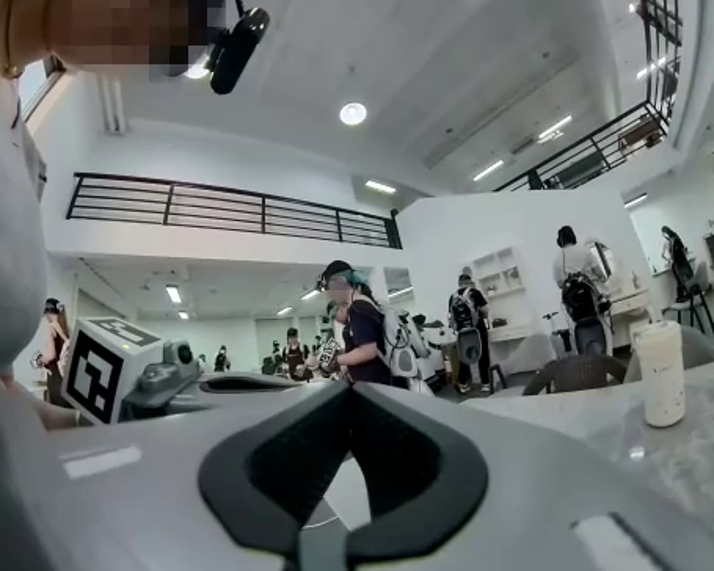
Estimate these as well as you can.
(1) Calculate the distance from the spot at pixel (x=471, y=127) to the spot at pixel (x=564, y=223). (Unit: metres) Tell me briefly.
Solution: Just about 4.49m.
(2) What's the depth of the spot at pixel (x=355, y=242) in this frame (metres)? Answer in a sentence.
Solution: It's roughly 4.93m from the lens.
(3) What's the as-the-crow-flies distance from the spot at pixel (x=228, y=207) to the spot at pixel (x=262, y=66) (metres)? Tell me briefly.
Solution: Estimated: 2.86m.
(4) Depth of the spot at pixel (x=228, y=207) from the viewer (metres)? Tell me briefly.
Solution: About 3.45m.
